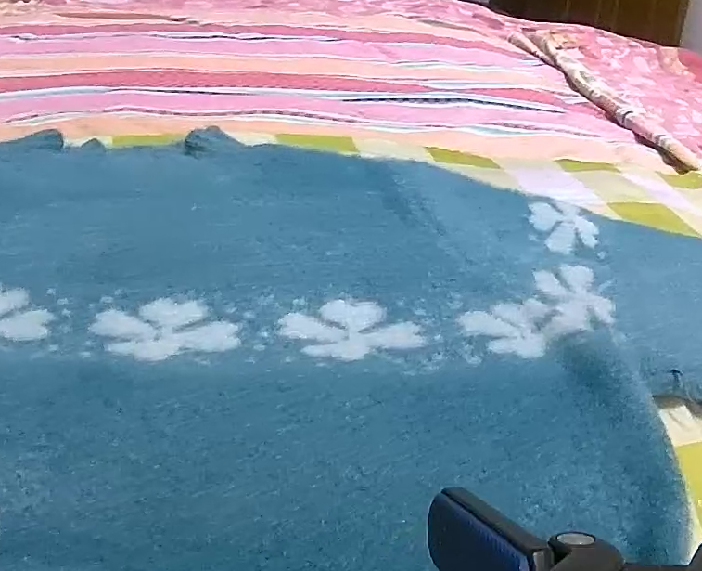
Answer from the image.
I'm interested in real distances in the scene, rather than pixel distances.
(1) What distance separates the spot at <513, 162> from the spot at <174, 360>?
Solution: 35.1 centimeters
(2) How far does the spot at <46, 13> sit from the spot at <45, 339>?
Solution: 75.5 centimeters
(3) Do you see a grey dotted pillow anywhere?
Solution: no
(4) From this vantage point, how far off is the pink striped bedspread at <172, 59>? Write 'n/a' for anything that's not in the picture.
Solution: 63.7 centimeters
